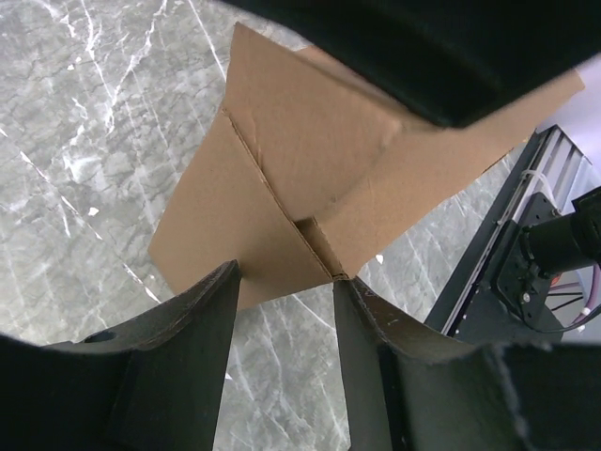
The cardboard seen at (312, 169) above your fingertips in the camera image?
yes
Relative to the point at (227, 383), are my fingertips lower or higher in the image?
higher
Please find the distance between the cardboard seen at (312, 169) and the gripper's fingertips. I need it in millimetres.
53 millimeters
